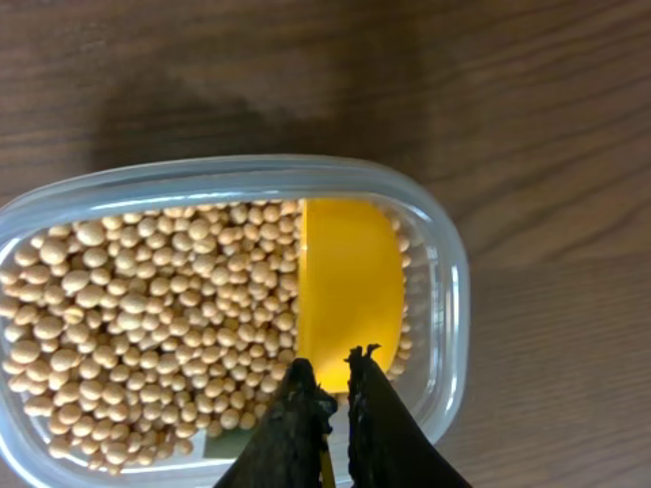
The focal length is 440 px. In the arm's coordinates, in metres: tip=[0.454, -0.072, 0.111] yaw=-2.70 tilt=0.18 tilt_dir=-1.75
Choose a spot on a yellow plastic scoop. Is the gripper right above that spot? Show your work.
Yellow plastic scoop: at (350, 277)
Spot straight below the gripper: (303, 290)
Error right in the picture ≈ 0.016 m
Error up in the picture ≈ 0.004 m
Picture right, in the arm's axes = (cos(yaw), sin(yaw)) = (cos(-2.70), sin(-2.70)) = (-0.904, -0.427)
Picture up, in the arm's axes = (-sin(yaw), cos(yaw)) = (0.427, -0.904)
Move = error right · picture right + error up · picture up = 0.016 · (-0.904, -0.427) + 0.004 · (0.427, -0.904) = (-0.013, -0.010) m
Target = tip + move = (0.454, -0.072) + (-0.013, -0.010) = (0.441, -0.082) m
Distance to move = √((-0.013)² + (-0.010)²) = 0.016 m
Lined up (within 0.02 m)? 0.016 < 0.02, so yes
